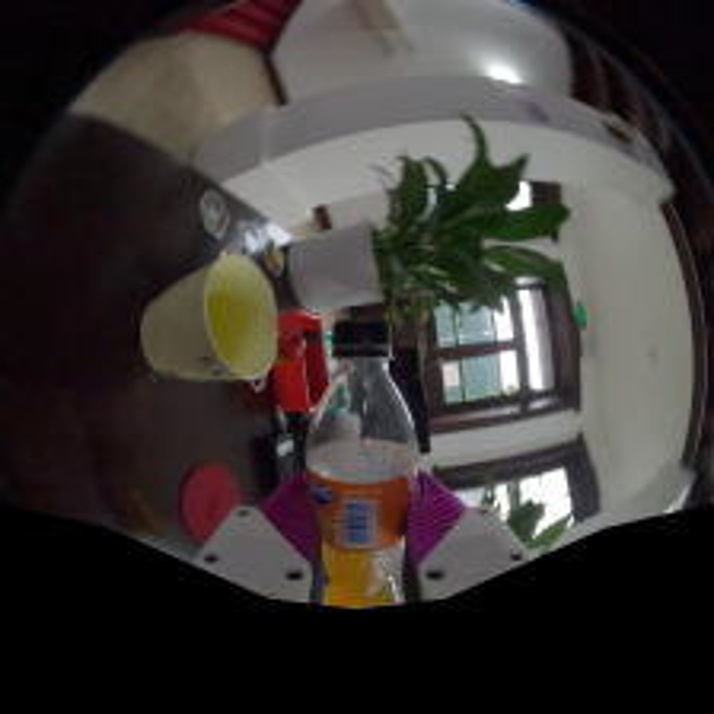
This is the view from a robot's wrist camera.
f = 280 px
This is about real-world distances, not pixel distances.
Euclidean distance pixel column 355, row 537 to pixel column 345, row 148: 1.23 meters
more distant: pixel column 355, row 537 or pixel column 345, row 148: pixel column 345, row 148
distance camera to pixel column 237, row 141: 0.90 meters
